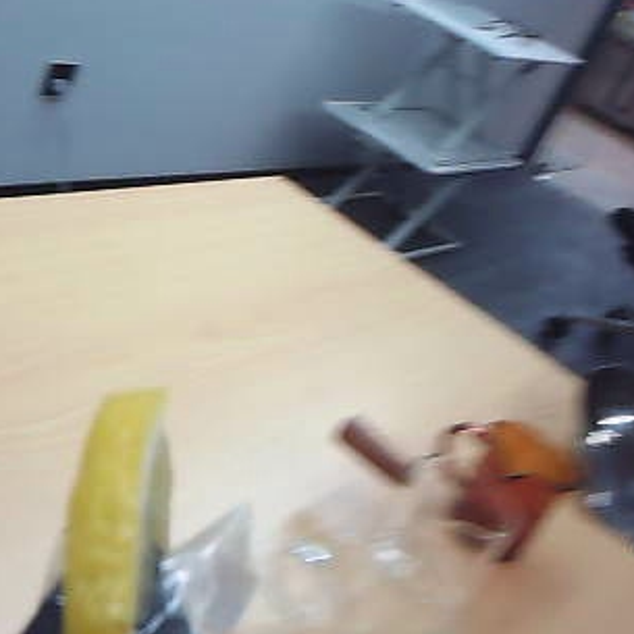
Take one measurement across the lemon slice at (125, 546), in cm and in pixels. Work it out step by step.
Physical size: about 1.0 cm
Endpoints: (61, 540), (162, 550)
Size in pixels = sqrt((162 - 61)^2 + (550 - 540)^2) = 101 px
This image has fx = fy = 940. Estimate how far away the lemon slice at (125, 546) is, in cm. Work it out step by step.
Depth = focal length * physical size / size in pixels = 940 * 1.0 / 101 = 9.3 cm
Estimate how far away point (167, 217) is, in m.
0.811
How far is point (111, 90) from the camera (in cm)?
240.3
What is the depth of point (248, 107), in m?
2.856
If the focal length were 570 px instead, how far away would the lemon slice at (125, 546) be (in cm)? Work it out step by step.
Depth = focal length * physical size / size in pixels = 570 * 1.0 / 101 = 5.6 cm
